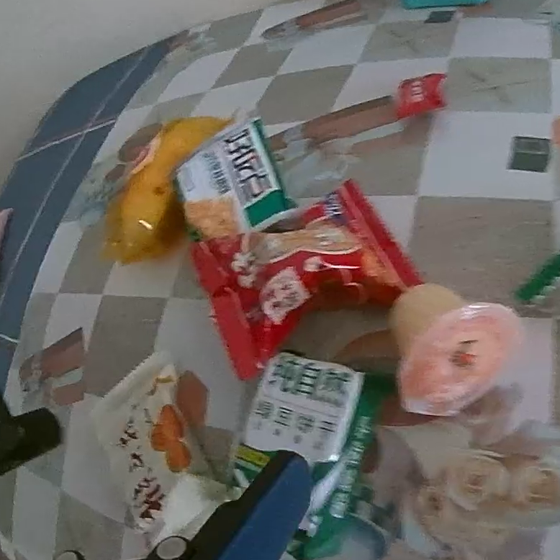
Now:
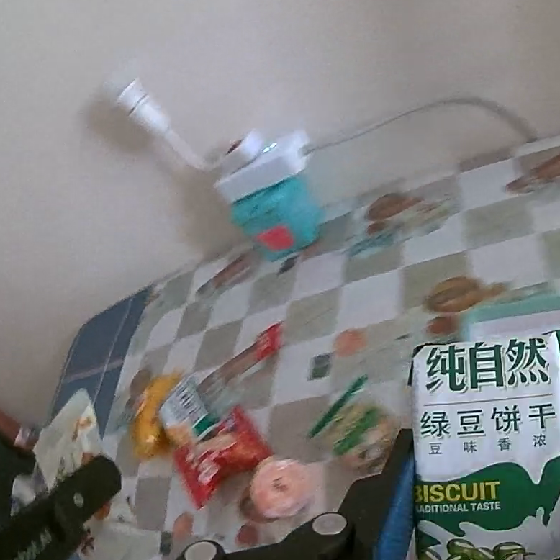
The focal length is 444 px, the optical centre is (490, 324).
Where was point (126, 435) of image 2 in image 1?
[98, 220]
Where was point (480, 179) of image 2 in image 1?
out of view
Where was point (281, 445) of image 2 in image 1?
[442, 267]
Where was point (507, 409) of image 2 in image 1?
out of view
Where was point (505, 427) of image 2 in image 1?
out of view
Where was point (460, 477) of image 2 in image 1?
out of view
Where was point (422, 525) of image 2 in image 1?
on the gripper
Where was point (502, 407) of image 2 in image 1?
out of view
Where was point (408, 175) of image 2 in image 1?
out of view
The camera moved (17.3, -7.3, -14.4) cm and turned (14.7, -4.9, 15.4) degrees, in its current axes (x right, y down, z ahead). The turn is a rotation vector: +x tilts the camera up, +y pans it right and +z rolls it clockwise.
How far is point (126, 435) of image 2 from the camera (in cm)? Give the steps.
In image 1: (98, 220)
Lens distortion: too large to triangulate
Depth by eye ≈ 38.9 cm
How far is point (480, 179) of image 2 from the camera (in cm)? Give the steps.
In image 1: out of view, so can't triangulate
Depth by eye ≈ 46.9 cm
